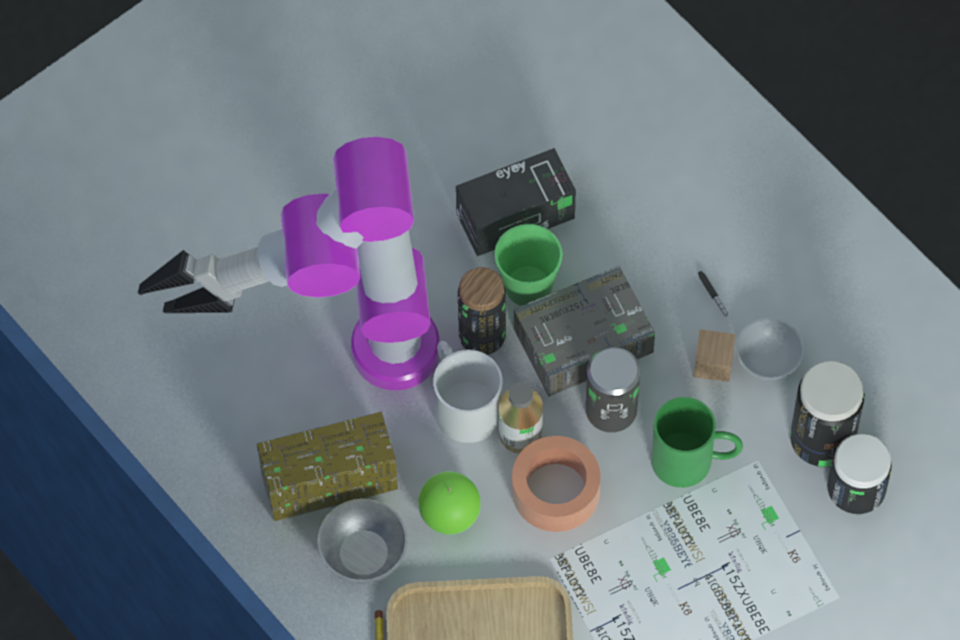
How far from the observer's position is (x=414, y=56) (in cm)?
472.5

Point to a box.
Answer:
(328,466)

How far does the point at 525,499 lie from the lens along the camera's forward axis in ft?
14.390

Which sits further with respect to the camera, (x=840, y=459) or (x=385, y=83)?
(x=385, y=83)

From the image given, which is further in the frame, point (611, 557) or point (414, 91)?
point (414, 91)

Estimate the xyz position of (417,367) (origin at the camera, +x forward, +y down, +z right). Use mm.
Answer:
(4482, 60, -79)

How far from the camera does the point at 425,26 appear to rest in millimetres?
4746

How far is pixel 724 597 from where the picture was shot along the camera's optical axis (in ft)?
14.362

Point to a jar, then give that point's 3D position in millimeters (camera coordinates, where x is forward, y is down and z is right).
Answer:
(859,474), at (4347, 191, 468)

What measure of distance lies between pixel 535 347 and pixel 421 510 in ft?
0.858

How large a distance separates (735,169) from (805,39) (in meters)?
0.920

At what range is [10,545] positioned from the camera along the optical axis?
5047 mm

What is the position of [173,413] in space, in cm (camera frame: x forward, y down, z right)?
(449.5, 11.9, -39.1)

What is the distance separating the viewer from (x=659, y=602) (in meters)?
4.375

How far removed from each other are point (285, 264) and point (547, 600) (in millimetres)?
563

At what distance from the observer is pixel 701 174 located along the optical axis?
15.231ft

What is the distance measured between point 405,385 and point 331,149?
0.367 meters

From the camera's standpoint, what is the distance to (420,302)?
14.263ft
